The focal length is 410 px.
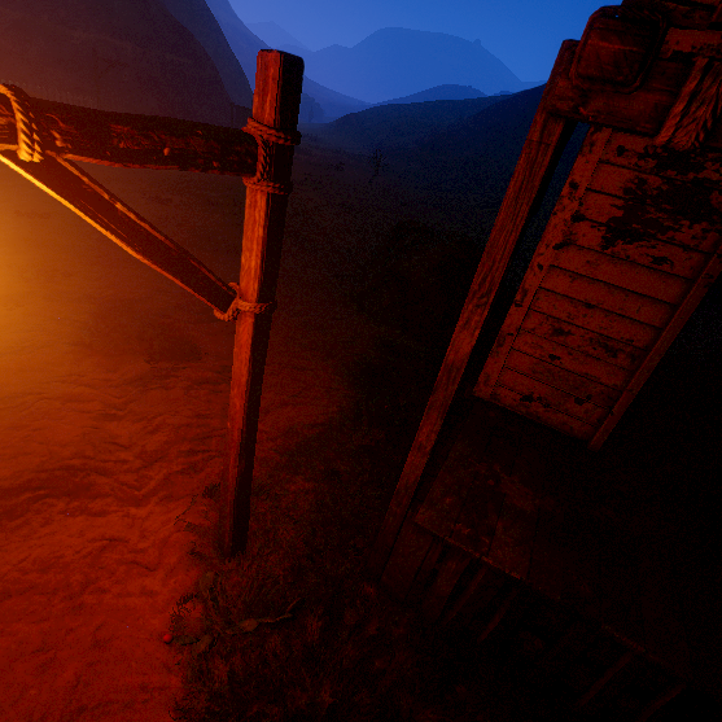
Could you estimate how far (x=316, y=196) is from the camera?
17318 millimetres

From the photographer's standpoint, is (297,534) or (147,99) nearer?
(297,534)

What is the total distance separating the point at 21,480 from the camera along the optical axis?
3534mm

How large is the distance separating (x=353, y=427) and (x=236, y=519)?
7.37 ft

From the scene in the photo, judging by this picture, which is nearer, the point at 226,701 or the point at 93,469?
the point at 226,701

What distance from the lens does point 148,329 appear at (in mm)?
5771

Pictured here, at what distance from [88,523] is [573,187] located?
15.7 feet

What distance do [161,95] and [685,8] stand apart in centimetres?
3083

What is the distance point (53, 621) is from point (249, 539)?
1.37 metres

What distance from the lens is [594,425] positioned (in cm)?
402

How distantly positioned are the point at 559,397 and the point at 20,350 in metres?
6.18

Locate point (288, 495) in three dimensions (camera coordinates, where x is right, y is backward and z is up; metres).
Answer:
(-0.71, -4.03, -1.32)

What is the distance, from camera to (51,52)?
2129 centimetres

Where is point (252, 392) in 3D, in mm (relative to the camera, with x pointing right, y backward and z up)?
(-670, -2539, -193)

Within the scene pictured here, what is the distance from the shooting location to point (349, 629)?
118 inches

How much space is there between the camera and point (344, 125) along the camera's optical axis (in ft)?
176

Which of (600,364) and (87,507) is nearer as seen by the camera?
(87,507)

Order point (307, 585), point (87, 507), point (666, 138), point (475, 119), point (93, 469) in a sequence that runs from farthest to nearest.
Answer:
point (475, 119) → point (93, 469) → point (87, 507) → point (307, 585) → point (666, 138)

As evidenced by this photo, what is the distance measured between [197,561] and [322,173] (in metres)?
24.0

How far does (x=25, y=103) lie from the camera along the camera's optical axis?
1261 millimetres

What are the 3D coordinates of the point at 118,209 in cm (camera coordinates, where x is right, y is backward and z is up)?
(-100, -170, 62)

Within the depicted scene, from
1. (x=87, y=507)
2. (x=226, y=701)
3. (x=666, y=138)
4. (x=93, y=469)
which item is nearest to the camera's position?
(x=666, y=138)

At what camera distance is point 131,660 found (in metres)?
2.64
